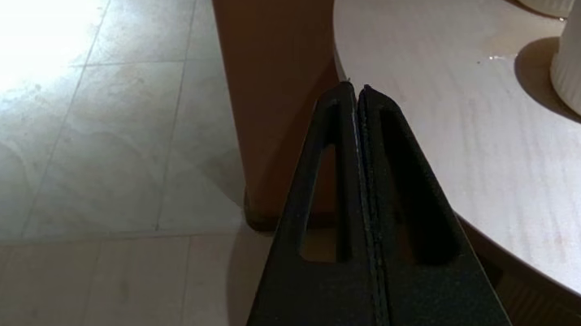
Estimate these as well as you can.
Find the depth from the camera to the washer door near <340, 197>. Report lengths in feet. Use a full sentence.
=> This photo doesn't show any washer door.
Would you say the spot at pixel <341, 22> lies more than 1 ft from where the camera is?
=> yep
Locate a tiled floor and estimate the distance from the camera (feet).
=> <16, 97>, 5.1 ft
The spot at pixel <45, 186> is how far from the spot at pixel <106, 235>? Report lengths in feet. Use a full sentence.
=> The Euclidean distance from the spot at pixel <106, 235> to the spot at pixel <45, 186> measures 0.8 ft.
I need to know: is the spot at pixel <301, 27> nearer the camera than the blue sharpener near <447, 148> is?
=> I don't see a blue sharpener.
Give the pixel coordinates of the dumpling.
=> I can't tell, because I don't see any dumpling.
